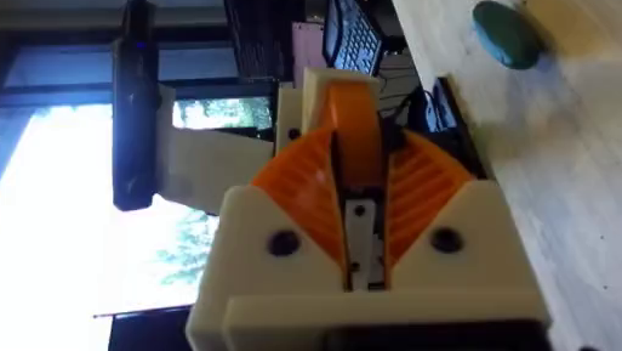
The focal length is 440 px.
* **the teal vegetable - width:** 3.6 cm
* **camera-to-teal vegetable distance:** 32.2 cm
